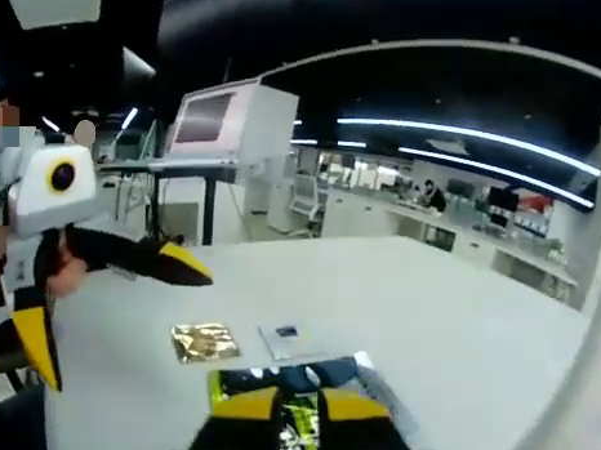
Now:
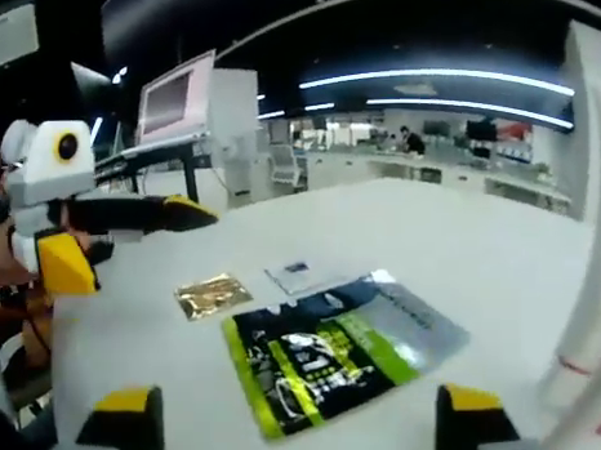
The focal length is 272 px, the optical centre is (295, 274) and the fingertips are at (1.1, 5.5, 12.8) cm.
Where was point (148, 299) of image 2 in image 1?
[145, 331]
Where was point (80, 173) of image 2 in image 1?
[77, 202]
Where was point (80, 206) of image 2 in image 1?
[78, 234]
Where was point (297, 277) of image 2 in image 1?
[285, 343]
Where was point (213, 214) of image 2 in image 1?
[207, 275]
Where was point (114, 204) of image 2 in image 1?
[112, 239]
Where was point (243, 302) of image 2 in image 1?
[231, 357]
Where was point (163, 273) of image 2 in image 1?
[162, 305]
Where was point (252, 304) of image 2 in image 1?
[238, 362]
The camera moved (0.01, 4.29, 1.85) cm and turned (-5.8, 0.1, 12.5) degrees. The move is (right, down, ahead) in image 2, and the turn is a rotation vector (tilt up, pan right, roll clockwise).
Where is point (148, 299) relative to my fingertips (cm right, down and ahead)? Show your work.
Same point in image 1: (145, 331)
Lens distortion: too large to triangulate
Estimated depth: about 25.2 cm
Right of the camera: about -15.2 cm
Down from the camera: about 2.7 cm
Offset = (right, down, depth) - fingertips = (-15.2, 2.7, 25.2) - (1.1, 5.5, 12.8) = (-16.3, -2.8, 12.4) cm
Between the fingers? no
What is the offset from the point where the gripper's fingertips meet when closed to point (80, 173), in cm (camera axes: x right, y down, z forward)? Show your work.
Same point in image 1: (77, 202)
Lens distortion: too large to triangulate
Estimated depth: about 16.0 cm
Right of the camera: about -17.7 cm
Down from the camera: about -8.3 cm
Offset = (right, down, depth) - fingertips = (-17.7, -8.3, 16.0) - (1.1, 5.5, 12.8) = (-18.8, -13.8, 3.2) cm
Between the fingers? no
